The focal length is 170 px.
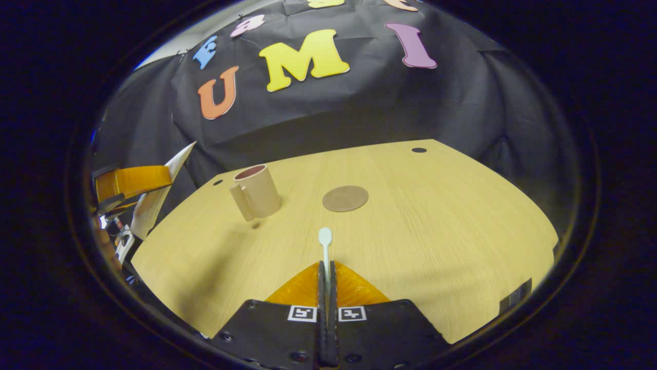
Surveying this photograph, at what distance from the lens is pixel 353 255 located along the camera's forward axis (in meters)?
0.19

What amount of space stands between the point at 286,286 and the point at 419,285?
5.14 inches

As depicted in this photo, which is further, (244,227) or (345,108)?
(345,108)

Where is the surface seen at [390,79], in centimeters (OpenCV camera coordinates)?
(22.0, -45.5, 43.6)

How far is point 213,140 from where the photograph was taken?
704 millimetres

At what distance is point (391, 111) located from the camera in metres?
0.52

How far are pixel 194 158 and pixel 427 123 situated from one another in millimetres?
1310

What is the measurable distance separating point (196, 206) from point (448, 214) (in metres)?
0.69

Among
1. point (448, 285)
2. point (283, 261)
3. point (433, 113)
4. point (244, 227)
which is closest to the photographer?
point (448, 285)

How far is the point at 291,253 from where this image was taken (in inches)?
8.18

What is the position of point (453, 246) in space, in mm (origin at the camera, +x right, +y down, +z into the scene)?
(156, 80, 150)

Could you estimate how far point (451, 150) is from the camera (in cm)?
42.7

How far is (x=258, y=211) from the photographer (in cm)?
29.6

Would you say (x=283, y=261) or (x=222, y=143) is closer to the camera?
(x=283, y=261)

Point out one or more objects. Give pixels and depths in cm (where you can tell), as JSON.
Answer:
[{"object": "toothpaste tube", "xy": [159, 192]}, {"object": "coaster", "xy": [344, 198], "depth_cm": 31.0}, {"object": "pale toothbrush", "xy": [325, 245]}, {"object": "beige cup", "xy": [255, 192], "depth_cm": 28.1}]

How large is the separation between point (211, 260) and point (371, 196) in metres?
0.32

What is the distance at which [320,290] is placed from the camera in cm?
9.2

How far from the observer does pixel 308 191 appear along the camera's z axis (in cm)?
36.5
